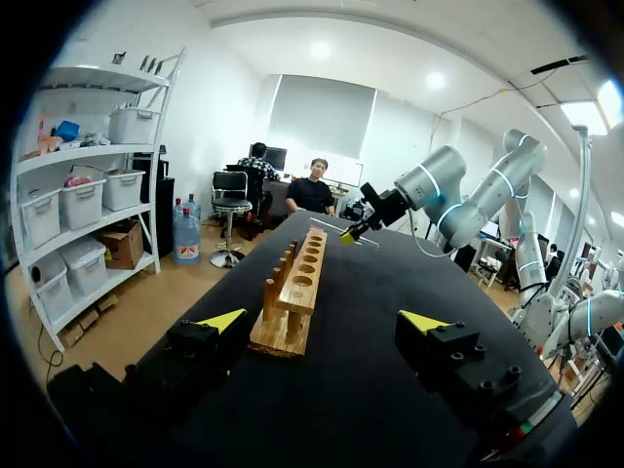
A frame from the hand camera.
3D distance between the surface at (316, 339) and the rack at pixel (295, 293) (centimetres): 9
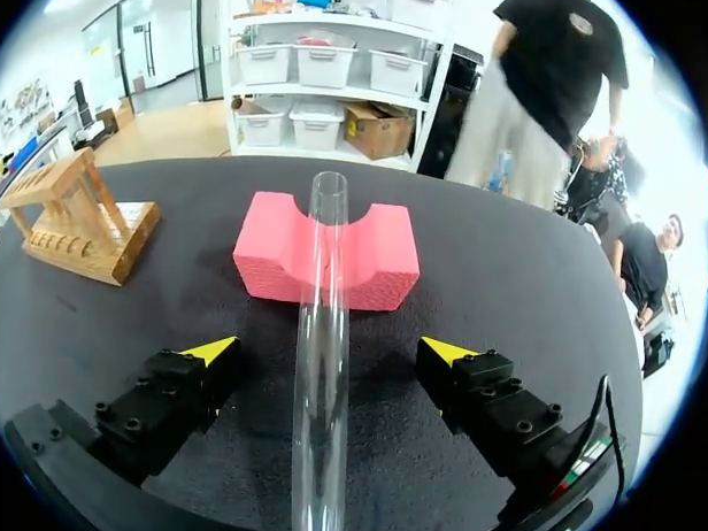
3D distance between the tube at pixel (324, 368) and the surface at (217, 302) (centimetres): 7
